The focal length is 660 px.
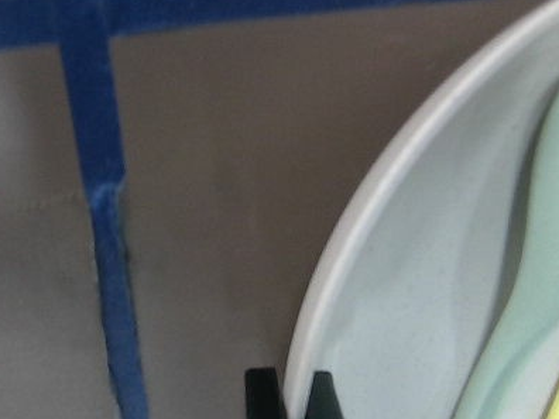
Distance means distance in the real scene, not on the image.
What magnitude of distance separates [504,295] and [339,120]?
0.217 feet

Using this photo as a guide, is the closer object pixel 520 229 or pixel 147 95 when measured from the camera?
pixel 147 95

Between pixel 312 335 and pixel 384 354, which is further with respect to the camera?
pixel 384 354

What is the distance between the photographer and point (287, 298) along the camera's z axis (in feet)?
0.58

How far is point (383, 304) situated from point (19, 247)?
0.289 feet

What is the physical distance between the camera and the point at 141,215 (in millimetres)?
155

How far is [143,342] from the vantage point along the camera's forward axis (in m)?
0.17

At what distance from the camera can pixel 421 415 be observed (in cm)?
18.5

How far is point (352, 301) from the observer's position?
0.16 metres

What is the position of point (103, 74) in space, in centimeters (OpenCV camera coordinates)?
(-3.7, -2.9, 14.1)

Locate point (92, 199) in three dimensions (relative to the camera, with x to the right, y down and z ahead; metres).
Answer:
(-0.043, -0.002, 0.150)

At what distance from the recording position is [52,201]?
148mm

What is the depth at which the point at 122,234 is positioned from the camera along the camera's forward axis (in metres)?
0.16

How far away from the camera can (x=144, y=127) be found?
0.15 metres

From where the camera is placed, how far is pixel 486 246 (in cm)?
16.9

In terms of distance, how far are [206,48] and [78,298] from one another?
6.7 centimetres

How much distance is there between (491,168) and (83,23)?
0.320ft

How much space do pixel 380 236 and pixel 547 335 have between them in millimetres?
67

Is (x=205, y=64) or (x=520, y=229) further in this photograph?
(x=520, y=229)

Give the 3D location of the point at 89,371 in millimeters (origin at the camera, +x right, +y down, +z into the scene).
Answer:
(-49, 42, 167)
